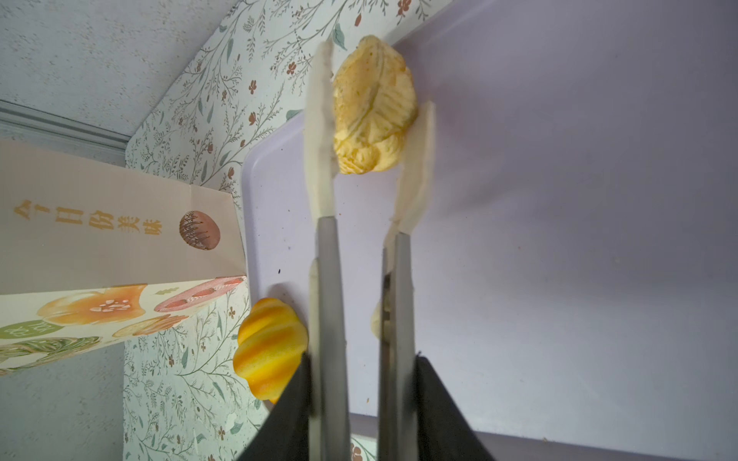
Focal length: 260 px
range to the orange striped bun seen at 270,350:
8.6 inches
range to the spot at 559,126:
5.8 inches
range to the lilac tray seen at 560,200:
5.7 inches
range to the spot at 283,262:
10.7 inches
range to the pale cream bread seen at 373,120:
6.2 inches
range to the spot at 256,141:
12.6 inches
